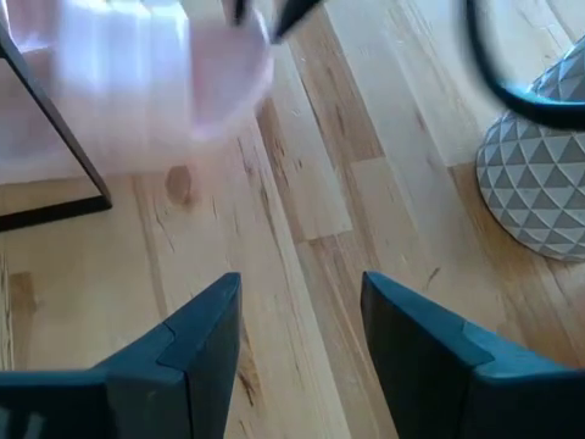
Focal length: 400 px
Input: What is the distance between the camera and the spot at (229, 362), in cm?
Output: Approximately 8.5 cm.
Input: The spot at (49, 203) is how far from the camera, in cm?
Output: I'd say 24.8 cm.
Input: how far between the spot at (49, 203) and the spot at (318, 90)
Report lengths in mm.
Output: ~213 mm
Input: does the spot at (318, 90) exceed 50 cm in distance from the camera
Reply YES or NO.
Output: NO
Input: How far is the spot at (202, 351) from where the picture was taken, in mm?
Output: Around 64 mm.
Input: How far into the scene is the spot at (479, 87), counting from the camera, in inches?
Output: Roughly 13.6 in from the viewpoint.
